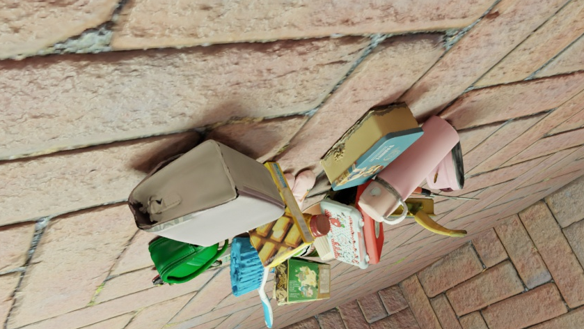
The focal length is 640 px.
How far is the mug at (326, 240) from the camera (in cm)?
135.4
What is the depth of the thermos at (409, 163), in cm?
108.2
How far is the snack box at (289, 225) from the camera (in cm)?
97.4
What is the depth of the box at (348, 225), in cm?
121.0
